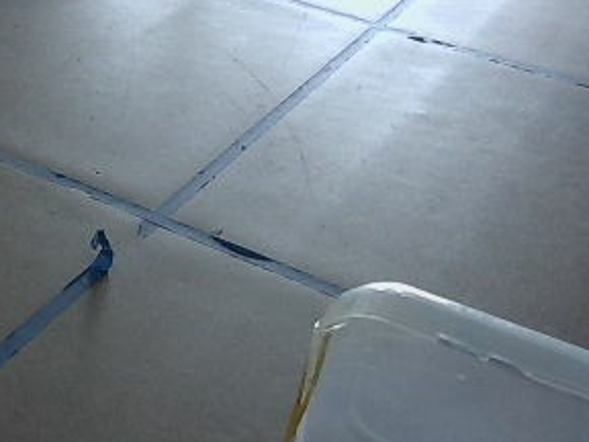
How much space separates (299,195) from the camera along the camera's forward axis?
2.016ft

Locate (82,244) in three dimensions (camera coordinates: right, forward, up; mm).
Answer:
(-120, 533, -14)

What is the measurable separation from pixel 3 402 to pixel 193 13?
511mm

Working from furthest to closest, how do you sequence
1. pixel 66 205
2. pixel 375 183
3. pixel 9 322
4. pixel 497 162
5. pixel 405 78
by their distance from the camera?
pixel 405 78, pixel 497 162, pixel 375 183, pixel 66 205, pixel 9 322

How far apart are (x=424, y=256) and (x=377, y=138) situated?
0.149 meters

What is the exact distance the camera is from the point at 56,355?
0.454 m

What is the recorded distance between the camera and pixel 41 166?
59.5cm

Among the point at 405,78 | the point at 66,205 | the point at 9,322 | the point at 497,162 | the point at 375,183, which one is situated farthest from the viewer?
the point at 405,78

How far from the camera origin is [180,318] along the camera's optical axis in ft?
1.615

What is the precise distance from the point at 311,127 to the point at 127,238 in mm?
202

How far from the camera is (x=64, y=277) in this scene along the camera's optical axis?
19.89 inches

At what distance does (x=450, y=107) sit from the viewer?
76.3cm

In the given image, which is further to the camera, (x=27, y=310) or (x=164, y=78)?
(x=164, y=78)

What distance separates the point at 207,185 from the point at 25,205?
0.118 m

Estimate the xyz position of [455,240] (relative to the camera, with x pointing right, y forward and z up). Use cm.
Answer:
(9.6, 59.6, -1.1)

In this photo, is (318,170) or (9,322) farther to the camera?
(318,170)

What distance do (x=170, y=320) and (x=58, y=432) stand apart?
0.311 feet

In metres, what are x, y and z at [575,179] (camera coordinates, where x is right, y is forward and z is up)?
(0.195, 0.693, 0.030)

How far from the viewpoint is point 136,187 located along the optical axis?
0.590m

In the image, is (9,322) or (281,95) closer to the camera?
(9,322)

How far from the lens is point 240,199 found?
59.8 centimetres

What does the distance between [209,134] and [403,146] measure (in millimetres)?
141

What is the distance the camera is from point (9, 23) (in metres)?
0.778
